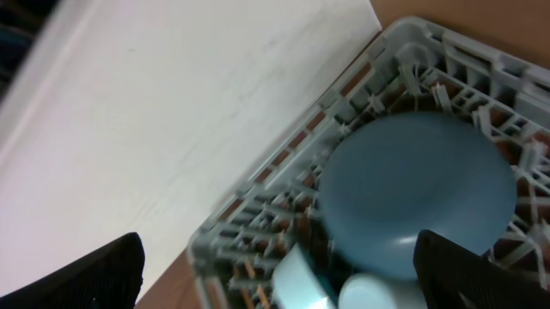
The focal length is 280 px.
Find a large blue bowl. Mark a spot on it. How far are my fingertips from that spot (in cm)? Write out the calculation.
Where the fingertips would meet: pixel (271, 255), depth ~ 9.5 cm
Large blue bowl: pixel (418, 175), depth ~ 26.5 cm
Forward = object depth - fingertip depth = 26.5 - 9.5 = 17.0 cm
Right of the fingertips ~ 14.0 cm
Down from the fingertips ~ -1.4 cm
Total distance = sqrt(forward**2 + right**2 + down**2) = sqrt(17.0**2 + 14.0**2 + (-1.4)**2) = 22.1 cm
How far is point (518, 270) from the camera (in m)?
0.286
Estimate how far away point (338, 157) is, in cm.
33.5
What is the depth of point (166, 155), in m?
0.449
